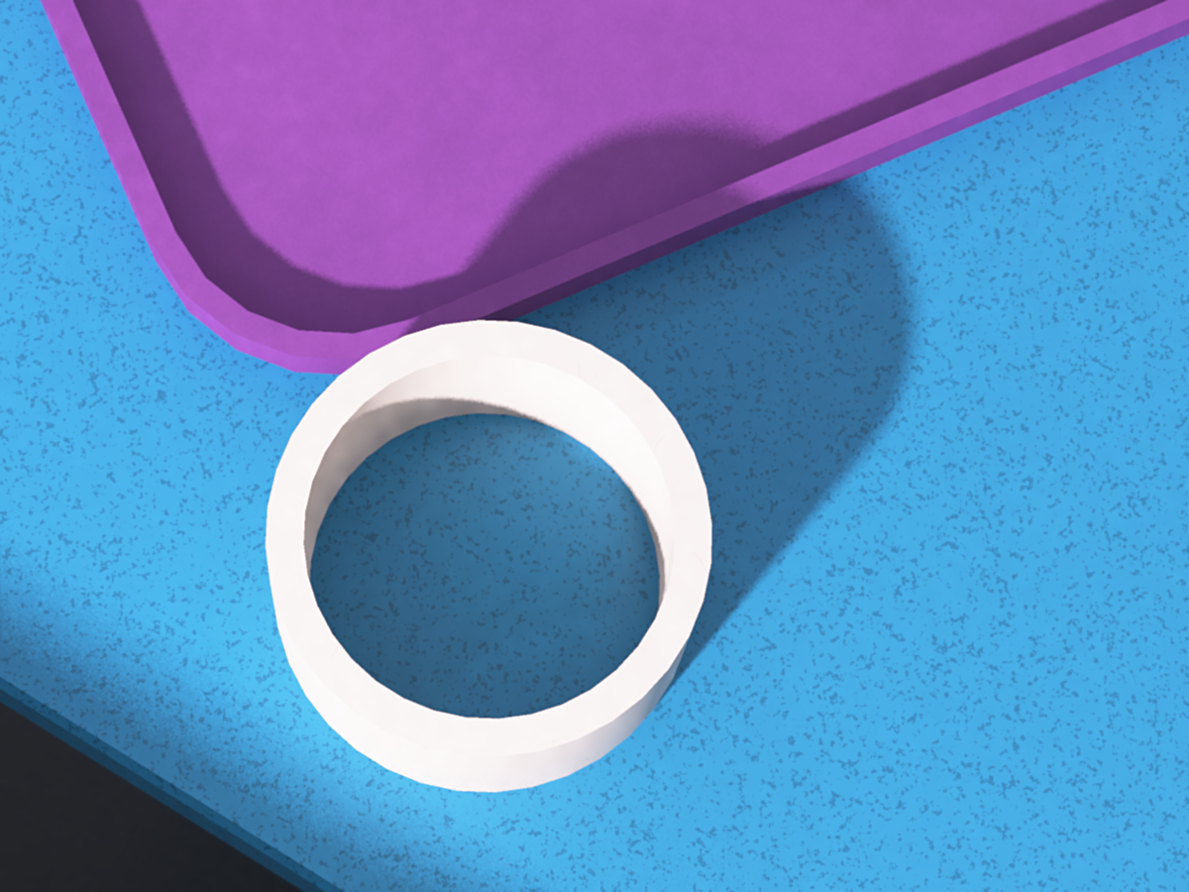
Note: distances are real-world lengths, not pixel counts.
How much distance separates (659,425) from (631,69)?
0.340 ft

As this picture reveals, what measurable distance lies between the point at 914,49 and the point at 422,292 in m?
0.124

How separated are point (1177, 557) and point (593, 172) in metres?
0.154

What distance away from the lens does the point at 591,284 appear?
839 millimetres

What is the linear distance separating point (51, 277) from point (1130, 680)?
0.252m

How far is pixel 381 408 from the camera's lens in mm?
799

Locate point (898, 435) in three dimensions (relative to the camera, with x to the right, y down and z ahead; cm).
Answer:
(6.7, -0.2, 83.6)

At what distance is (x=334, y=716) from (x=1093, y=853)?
0.543 feet

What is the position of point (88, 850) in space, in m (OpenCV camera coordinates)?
(-0.204, 0.163, 1.532)

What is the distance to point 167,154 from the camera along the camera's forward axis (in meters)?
0.841

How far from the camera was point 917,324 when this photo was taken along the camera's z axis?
84.3cm

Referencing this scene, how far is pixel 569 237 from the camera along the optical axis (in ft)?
2.757

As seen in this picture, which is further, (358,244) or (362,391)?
(358,244)

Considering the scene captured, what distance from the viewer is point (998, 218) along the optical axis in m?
0.849

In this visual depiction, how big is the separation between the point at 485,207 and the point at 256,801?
0.461 ft

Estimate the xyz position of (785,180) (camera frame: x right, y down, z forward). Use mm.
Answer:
(42, -58, 835)

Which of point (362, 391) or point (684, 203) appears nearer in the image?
point (362, 391)

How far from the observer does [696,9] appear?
85.4 centimetres

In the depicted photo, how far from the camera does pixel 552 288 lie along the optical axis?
0.828 metres

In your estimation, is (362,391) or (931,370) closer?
(362,391)

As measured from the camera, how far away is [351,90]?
2.776 ft
